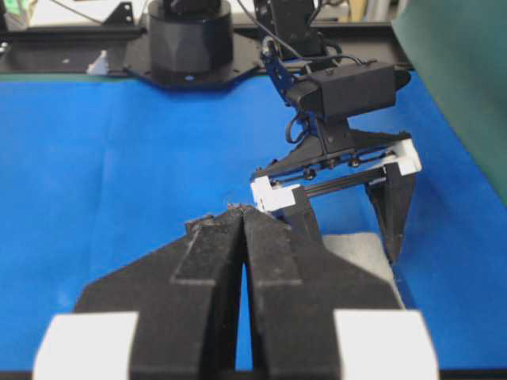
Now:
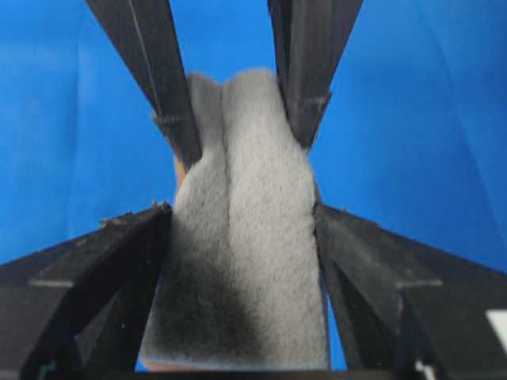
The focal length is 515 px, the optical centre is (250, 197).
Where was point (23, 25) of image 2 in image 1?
[63, 137]
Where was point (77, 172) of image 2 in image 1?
[94, 220]
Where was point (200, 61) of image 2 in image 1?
[185, 162]
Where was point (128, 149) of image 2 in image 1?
[132, 208]
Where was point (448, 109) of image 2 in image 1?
[352, 195]
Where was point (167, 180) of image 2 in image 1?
[158, 226]
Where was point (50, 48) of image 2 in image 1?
[81, 150]
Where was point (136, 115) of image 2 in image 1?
[139, 190]
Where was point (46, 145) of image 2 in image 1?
[73, 203]
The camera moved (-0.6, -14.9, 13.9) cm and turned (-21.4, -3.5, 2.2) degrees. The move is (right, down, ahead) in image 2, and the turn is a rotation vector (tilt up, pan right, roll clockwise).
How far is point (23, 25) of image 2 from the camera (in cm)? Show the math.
Same point in image 1: (63, 137)
Lens distortion: small
Corrected for the turn = (63, 137) rotated by (21.4, 3.5, -2.2) degrees = (72, -66)
Parallax in y = -66 - 25 = -91 px
Pixels from centre = -66 - 197 = -263 px
Depth = (focal length · move down - pixels from centre · move ahead) / parallax = (515 · (-14.9) - (-263) · 13.9) / (-91) = (-7673.5 - (-3655.7)) / (-91) = -4017.8 / (-91) = 44.2 cm
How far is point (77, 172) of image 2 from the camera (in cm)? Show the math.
Same point in image 1: (94, 220)
Lens distortion: small
Corrected for the turn = (94, 220) rotated by (21.4, 3.5, -2.2) degrees = (118, 28)
Parallax in y = 28 - 172 = -144 px
Pixels from centre = 28 - 197 = -169 px
Depth = (focal length · move down - pixels from centre · move ahead) / parallax = (515 · (-14.9) - (-169) · 13.9) / (-144) = (-7673.5 - (-2349.1)) / (-144) = -5324.4 / (-144) = 37.0 cm
